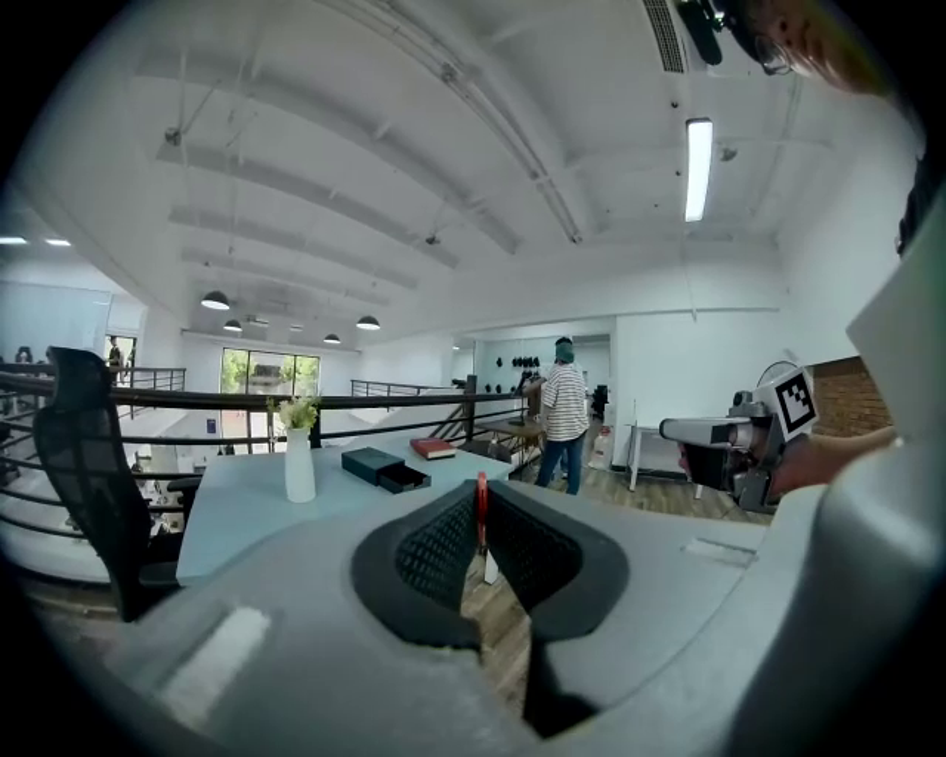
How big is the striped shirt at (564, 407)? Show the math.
Actual size ≈ 69.7 cm
Endpoints: (561, 365), (567, 440)
Size in the image = √((567 − 561)² + (440 − 365)²) = 75 px
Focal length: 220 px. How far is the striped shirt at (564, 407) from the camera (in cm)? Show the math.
Distance from the camera = focal length × actual size ÷ size in the image = 220 × 69.7 ÷ 75 = 204.5 cm
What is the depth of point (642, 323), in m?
2.64
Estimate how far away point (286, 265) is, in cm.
394.0
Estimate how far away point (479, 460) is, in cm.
110.6
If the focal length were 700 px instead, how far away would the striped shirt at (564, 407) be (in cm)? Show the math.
Distance from the camera = focal length × actual size ÷ size in the image = 700 × 69.7 ÷ 75 = 650.5 cm
